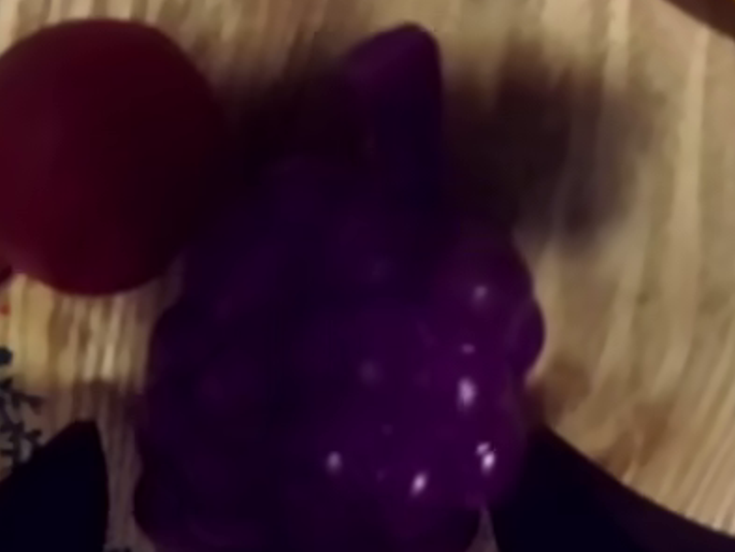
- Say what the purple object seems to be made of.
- Shiny plastic, by the look of it
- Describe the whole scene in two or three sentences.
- A shiny purple object shaped like a bunch of grapes, with a stem at the top, lies on a light, wood-grained surface. A smooth, round, dark red object sits to its upper left, and dark pointed shapes that look like gripper fingers reach in from the bottom corners. The photo is dim and somewhat blurry.
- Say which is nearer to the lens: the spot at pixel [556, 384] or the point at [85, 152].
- the point at [85, 152]
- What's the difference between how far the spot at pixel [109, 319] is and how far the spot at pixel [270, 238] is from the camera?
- about 4.3 cm
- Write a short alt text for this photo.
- A glossy purple bunch of toy-like grapes lies beside a round dark red object on a wood-grained surface.
